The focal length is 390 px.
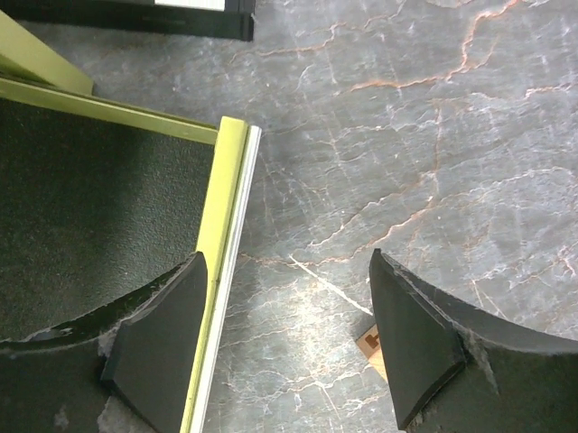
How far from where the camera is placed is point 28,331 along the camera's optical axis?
0.729 ft

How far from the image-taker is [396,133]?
10.13 inches

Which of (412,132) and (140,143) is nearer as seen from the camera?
(140,143)

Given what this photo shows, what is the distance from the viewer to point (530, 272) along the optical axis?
271 millimetres

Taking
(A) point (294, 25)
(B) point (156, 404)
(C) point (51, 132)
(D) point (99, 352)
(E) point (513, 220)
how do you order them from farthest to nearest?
(E) point (513, 220)
(A) point (294, 25)
(C) point (51, 132)
(B) point (156, 404)
(D) point (99, 352)

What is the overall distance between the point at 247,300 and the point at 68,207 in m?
0.12

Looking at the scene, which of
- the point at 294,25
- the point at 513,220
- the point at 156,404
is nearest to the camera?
the point at 156,404

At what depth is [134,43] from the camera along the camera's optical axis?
238mm

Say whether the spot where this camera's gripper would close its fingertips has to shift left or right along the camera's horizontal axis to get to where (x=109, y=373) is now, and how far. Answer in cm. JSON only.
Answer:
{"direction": "left", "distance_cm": 3.2}

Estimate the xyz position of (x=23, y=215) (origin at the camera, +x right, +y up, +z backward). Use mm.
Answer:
(-149, 1, -219)

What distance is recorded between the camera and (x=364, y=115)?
25.5 cm

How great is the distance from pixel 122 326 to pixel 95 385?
1.6 cm

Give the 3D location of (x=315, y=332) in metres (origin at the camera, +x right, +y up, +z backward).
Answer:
(0.018, -0.076, -0.256)

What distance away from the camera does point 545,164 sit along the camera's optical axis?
0.27 meters

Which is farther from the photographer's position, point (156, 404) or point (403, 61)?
point (403, 61)

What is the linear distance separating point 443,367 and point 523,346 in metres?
0.02

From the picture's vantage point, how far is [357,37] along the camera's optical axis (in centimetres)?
25.2

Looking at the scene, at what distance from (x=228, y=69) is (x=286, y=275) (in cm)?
13.6

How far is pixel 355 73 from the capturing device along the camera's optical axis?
0.25m

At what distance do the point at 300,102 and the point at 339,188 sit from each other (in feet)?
0.20

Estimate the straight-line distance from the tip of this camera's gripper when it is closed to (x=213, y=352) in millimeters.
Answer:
70

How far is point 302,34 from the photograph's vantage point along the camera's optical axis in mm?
249

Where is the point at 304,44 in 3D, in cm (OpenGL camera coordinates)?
(1.0, 11.0, -24.9)

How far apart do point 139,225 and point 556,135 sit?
11.22 inches

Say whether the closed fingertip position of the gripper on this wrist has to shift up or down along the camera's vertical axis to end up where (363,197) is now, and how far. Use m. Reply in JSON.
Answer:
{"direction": "up", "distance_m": 0.030}

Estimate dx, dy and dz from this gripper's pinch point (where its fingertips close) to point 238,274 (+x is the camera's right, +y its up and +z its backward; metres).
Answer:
(-0.032, -0.020, -0.101)

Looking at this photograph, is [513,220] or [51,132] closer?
[51,132]
